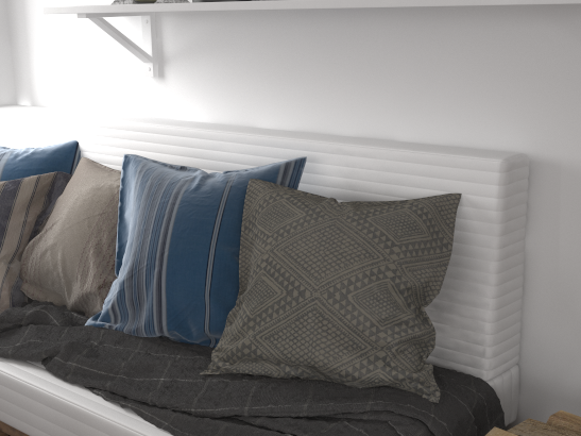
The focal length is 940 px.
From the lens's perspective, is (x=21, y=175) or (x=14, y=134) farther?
(x=14, y=134)

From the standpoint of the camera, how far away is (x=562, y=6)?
1.97 meters

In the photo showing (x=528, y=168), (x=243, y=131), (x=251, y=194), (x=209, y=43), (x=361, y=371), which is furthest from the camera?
(x=209, y=43)

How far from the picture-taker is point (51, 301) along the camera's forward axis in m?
2.53

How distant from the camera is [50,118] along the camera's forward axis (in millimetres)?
3041

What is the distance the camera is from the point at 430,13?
2181 millimetres

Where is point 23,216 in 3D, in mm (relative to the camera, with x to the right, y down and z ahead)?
(-762, -5, 2666)

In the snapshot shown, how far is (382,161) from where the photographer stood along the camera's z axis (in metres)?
2.19

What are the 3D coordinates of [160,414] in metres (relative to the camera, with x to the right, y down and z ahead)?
(-0.26, 0.40, 1.88)

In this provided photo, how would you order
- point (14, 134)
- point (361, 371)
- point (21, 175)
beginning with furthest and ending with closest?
point (14, 134), point (21, 175), point (361, 371)

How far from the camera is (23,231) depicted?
2642 mm

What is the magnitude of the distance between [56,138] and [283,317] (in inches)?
54.4

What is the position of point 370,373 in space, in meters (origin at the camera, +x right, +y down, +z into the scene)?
(0.16, 0.31, 1.89)

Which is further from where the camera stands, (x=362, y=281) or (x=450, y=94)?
(x=450, y=94)

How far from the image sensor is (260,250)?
2068mm

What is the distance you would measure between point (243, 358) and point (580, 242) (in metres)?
0.76

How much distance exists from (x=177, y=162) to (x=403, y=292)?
3.15 ft

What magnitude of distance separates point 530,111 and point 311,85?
0.61 metres

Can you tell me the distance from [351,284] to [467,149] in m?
0.44

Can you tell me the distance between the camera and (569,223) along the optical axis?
80.5 inches

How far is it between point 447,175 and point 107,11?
1046 millimetres

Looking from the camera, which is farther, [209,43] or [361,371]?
[209,43]

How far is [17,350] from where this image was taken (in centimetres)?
223
